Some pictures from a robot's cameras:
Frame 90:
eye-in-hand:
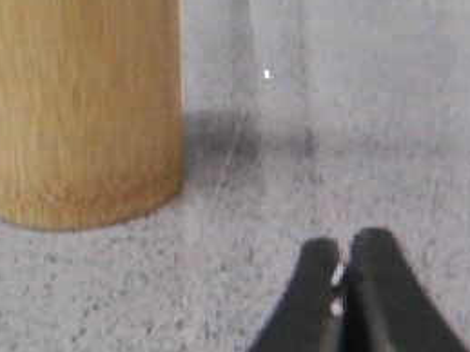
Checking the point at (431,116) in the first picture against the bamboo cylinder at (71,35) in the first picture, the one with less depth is the bamboo cylinder at (71,35) in the first picture.
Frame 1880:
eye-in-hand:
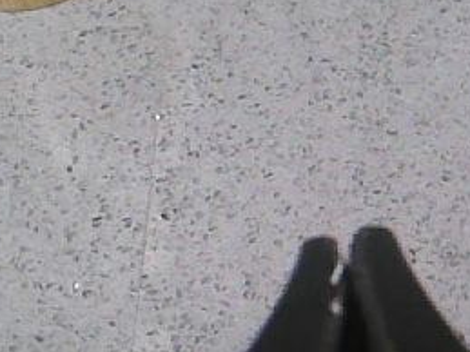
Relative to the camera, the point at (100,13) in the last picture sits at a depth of 13.6 inches.
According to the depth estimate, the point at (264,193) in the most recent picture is 12.1 inches from the camera.
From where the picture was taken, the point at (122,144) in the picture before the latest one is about 13.4 inches away.
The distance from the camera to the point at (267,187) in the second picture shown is 12.1 inches.
